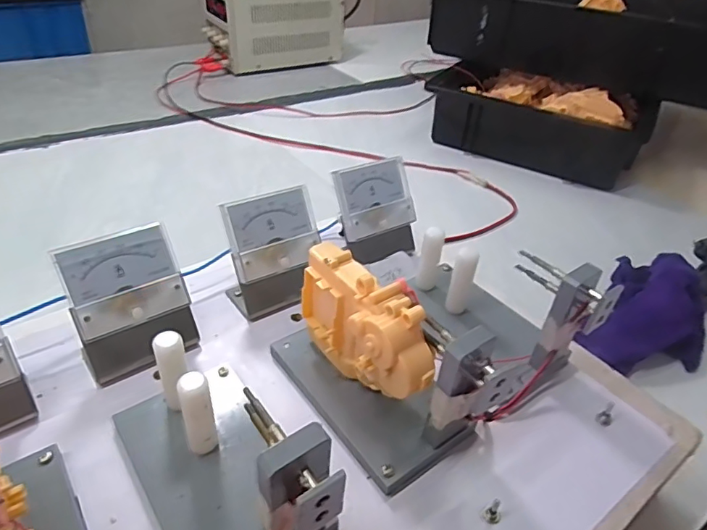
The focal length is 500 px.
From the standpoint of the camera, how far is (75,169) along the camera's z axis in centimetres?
64.5

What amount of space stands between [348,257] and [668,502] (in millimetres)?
283

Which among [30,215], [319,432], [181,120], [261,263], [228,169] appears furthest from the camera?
[181,120]

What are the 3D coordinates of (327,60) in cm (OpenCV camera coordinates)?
(-5.6, -44.4, 109.0)

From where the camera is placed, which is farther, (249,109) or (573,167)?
(249,109)

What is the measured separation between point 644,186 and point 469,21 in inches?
14.59

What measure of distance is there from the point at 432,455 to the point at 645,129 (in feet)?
2.212

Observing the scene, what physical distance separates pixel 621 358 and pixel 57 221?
0.586 m

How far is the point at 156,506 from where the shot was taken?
0.239m

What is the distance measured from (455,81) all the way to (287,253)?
583 mm

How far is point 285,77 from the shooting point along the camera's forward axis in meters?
1.004

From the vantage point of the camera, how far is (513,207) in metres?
0.652

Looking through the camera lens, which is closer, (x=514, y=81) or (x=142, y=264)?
(x=142, y=264)

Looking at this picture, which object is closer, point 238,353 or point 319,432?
point 319,432

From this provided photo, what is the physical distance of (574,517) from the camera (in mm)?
260

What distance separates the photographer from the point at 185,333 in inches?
12.80

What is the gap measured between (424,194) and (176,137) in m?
0.373

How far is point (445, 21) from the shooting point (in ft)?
2.675

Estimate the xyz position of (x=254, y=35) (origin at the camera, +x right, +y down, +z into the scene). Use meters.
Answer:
(-0.190, -0.441, 0.963)

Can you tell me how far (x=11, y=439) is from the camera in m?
0.267

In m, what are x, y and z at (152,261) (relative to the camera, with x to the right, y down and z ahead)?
(-0.124, -0.002, 0.309)

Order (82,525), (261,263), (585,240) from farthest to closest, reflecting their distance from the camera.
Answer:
(585,240) → (261,263) → (82,525)

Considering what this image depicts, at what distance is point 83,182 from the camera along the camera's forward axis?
62.1 cm
